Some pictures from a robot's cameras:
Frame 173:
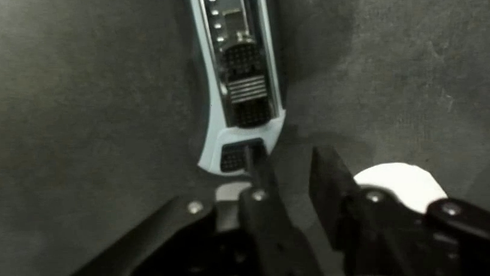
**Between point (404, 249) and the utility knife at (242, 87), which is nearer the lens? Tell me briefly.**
It looks like point (404, 249) is nearer.

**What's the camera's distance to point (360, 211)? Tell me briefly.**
Roughly 4.9 inches.

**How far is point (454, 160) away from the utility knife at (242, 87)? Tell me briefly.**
Roughly 4.6 inches.

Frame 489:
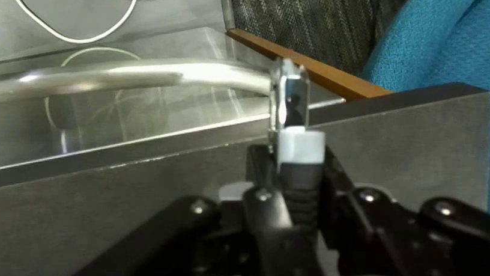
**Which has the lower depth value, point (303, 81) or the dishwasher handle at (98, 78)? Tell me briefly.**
Point (303, 81) is nearer.

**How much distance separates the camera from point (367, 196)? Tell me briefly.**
Point (367, 196) sits about 5.1 inches away.

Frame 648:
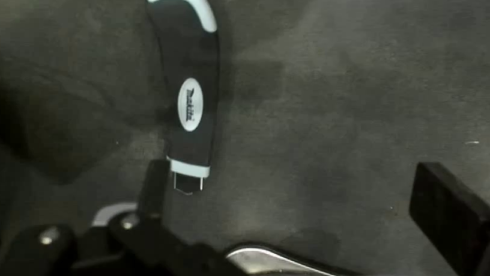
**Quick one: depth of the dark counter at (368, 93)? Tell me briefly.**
About 12.5 inches from the camera.

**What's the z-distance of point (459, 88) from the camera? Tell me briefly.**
12.5 inches from the camera.

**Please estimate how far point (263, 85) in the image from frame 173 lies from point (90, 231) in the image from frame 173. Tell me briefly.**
About 4.8 inches.

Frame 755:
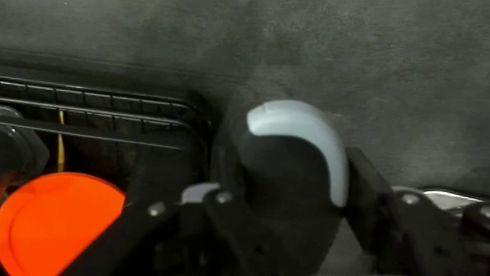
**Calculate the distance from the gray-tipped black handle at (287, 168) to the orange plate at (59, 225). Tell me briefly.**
It comes to 14.0 inches.

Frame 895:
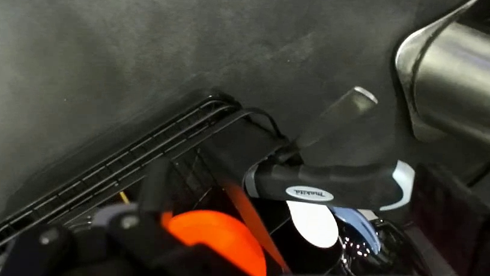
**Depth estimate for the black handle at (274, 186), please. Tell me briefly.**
Roughly 14.0 inches.

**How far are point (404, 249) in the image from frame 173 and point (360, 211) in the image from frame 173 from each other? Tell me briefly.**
Approximately 1.0 inches.

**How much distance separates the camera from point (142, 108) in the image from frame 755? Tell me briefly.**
It's 15.2 inches away.

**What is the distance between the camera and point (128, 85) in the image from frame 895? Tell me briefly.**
Looks like 17.6 inches.

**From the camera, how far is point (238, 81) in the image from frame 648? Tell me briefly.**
12.1 inches.

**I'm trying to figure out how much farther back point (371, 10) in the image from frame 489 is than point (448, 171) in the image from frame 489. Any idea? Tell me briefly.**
Looks like 34.3 inches.

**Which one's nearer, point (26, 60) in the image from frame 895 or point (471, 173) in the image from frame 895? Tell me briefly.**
Looks like point (26, 60) in the image from frame 895.

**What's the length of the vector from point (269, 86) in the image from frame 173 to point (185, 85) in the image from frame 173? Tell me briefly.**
That's roughly 1.5 inches.

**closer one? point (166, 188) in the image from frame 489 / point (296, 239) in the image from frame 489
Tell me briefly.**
Going with point (296, 239) in the image from frame 489.

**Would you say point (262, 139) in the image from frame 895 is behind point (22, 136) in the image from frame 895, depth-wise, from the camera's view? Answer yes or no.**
No

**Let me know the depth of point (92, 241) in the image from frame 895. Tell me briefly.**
About 4.3 inches from the camera.

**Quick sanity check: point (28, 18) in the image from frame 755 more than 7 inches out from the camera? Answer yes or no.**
Yes

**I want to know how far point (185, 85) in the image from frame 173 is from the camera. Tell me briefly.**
About 7.5 inches from the camera.

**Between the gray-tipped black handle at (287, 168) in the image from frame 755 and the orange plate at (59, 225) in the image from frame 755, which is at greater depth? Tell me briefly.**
The farther one is the orange plate.

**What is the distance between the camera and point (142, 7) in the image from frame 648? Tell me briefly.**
That's 11.0 inches.

